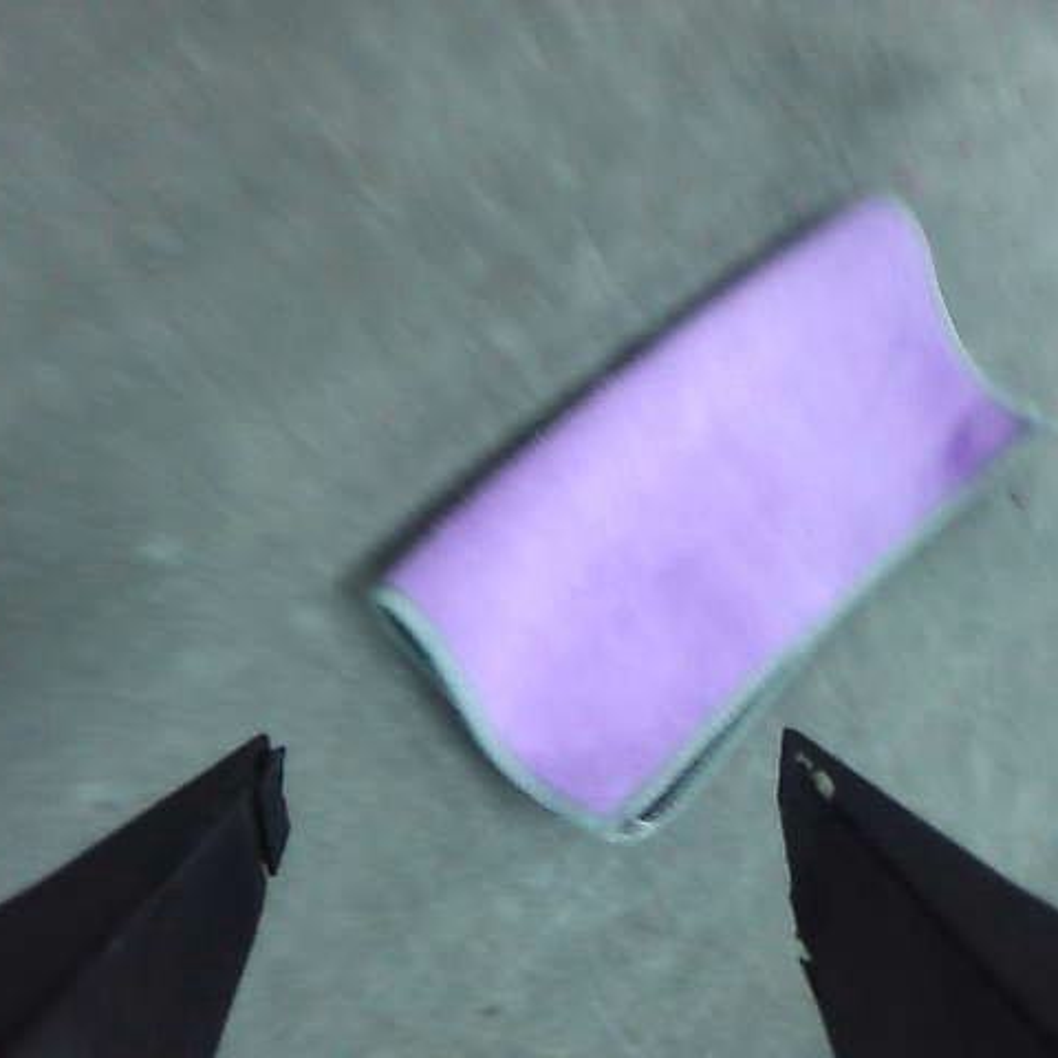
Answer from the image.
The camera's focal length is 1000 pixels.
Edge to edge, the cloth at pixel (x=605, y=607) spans 11.4 cm.
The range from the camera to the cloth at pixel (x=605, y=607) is 31.5 cm.
